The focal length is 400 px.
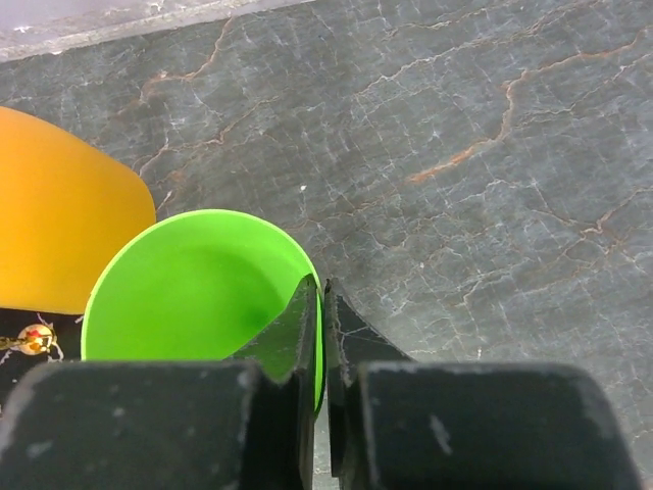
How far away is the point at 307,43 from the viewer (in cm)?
32.5

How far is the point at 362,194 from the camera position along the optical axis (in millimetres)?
301

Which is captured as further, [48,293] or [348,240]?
[348,240]

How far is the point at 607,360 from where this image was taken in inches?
10.38

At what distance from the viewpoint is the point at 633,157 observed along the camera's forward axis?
0.28 m

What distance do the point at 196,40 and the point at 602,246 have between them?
1.173 feet

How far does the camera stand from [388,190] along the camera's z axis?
299 millimetres

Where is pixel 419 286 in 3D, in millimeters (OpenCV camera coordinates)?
(67, 29, 287)

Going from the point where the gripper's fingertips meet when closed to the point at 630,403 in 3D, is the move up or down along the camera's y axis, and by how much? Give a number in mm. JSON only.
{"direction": "down", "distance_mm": 86}

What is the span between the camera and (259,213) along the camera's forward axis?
0.31m

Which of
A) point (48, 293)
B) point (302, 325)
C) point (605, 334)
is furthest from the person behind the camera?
point (605, 334)

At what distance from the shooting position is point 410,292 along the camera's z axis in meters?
0.29

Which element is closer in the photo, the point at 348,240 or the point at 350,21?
the point at 348,240

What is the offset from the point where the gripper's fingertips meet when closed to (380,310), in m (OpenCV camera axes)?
(0.041, 0.030, 0.138)

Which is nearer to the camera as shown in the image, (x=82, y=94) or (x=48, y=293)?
(x=48, y=293)

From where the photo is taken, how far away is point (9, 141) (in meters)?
0.13

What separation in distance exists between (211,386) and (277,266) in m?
0.13

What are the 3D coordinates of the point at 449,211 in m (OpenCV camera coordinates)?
(0.090, -0.025, 0.291)

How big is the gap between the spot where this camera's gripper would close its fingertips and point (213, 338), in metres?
0.06

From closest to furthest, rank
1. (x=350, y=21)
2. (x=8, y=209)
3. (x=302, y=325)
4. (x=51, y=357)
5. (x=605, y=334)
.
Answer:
1. (x=302, y=325)
2. (x=8, y=209)
3. (x=605, y=334)
4. (x=51, y=357)
5. (x=350, y=21)

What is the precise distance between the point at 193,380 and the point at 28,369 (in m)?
0.35

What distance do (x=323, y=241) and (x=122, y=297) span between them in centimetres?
18.0

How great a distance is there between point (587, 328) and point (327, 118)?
0.788 feet

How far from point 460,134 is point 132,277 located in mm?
252

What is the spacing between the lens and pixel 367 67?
31.5 cm

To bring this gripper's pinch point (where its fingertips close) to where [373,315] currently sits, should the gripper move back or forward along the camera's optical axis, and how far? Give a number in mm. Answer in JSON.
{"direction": "forward", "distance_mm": 138}

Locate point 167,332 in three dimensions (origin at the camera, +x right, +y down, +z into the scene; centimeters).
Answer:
(-6.3, 3.4, 15.7)
